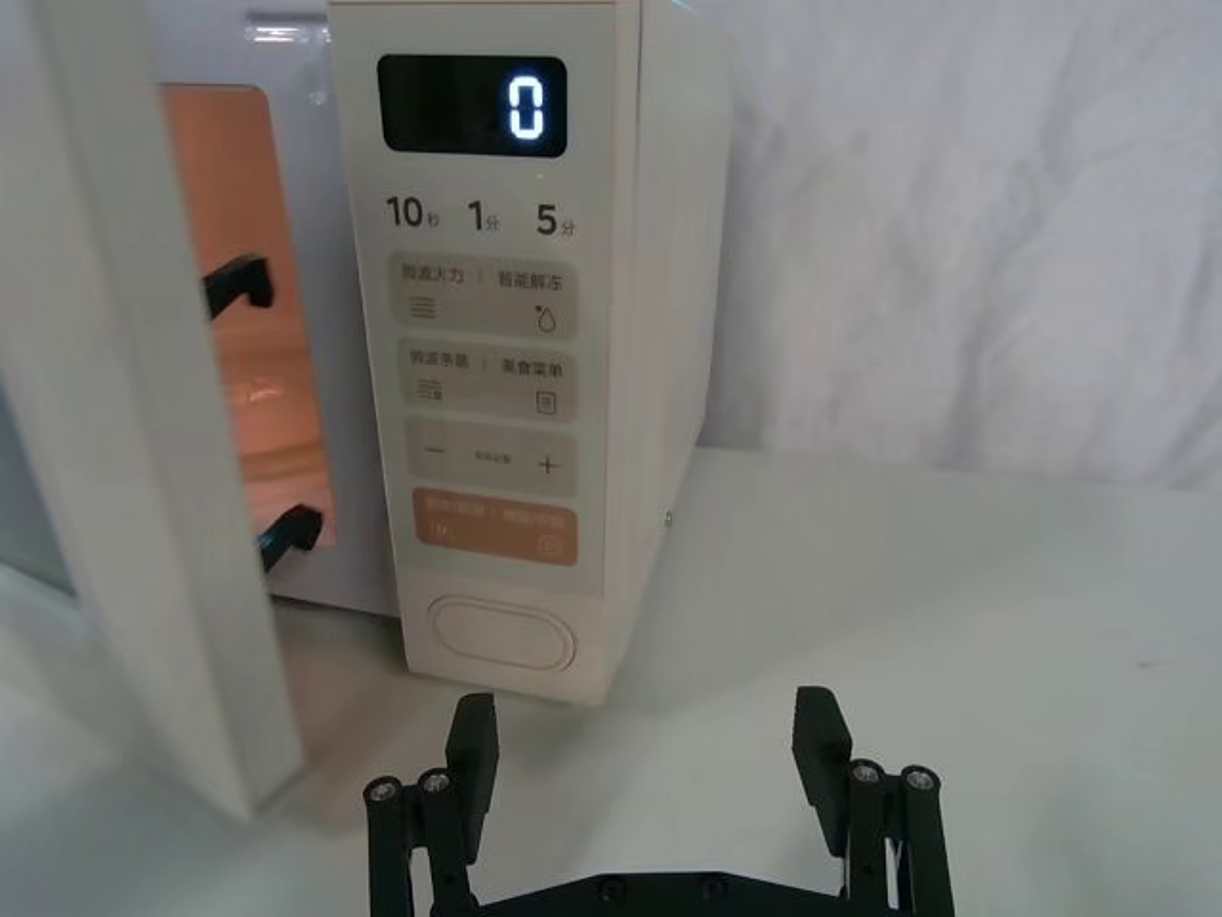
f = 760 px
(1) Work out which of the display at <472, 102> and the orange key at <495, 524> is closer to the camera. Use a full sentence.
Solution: Between the display at <472, 102> and the orange key at <495, 524>, the lens is nearest to the display.
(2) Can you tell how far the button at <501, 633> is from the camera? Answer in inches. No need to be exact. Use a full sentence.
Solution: Looking through the camera, the button at <501, 633> is about 11 inches away.
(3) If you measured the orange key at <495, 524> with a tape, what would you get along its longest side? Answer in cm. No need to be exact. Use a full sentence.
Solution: Along its longest axis, the orange key at <495, 524> measures 6 centimetres.
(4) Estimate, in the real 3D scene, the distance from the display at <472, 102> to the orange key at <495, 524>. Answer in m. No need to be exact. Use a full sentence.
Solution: From the display at <472, 102> to the orange key at <495, 524> it is 0.13 metres.
